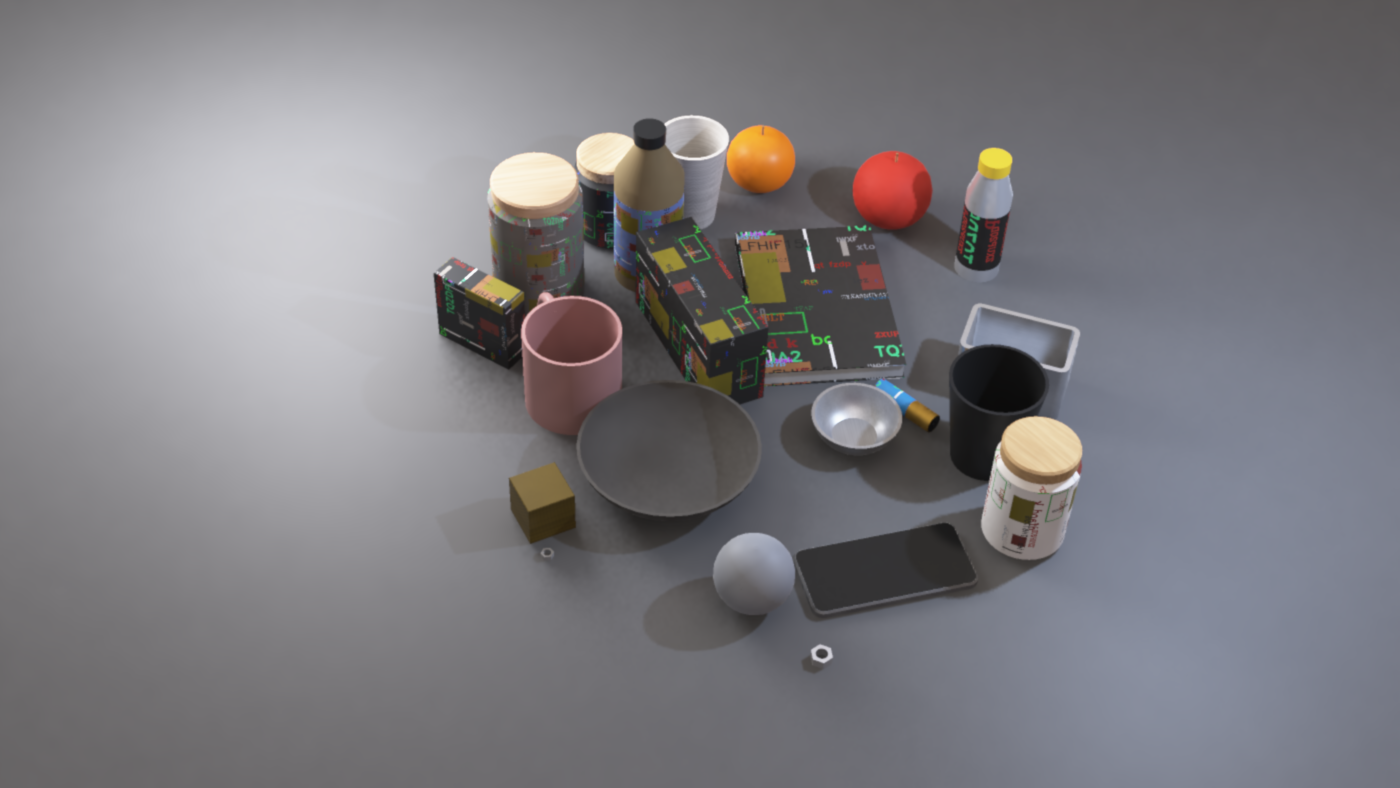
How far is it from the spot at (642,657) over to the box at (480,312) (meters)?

0.37 metres

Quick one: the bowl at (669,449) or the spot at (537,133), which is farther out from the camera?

The spot at (537,133)

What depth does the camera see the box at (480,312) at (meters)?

1.72 metres

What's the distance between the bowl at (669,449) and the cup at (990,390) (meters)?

0.29 metres

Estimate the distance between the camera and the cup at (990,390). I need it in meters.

1.68 metres

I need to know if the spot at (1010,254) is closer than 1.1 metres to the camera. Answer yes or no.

No

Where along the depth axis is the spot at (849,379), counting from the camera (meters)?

1.75 metres

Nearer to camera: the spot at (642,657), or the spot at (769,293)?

The spot at (642,657)

